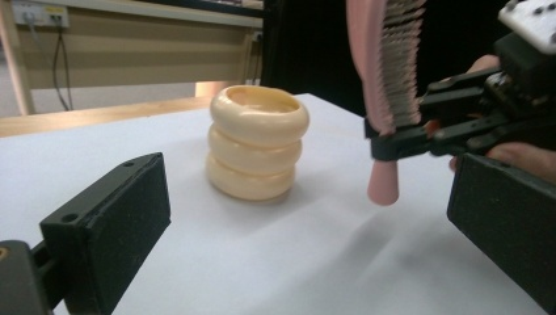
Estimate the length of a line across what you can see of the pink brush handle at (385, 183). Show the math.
Physical span ≈ 2.5 cm
Opposite edges: (369, 183), (397, 183)
Apparent span = 397 - 369 = 28 px
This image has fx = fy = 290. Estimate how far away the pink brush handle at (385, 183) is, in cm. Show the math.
Distance from the camera = focal length × physical span / apparent span = 290 × 2.5 / 28 = 25.9 cm
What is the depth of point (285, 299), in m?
0.21
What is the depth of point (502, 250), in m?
0.08
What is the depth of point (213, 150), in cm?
29.6
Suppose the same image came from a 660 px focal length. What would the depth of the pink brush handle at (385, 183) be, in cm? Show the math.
Distance from the camera = focal length × physical span / apparent span = 660 × 2.5 / 28 = 58.9 cm
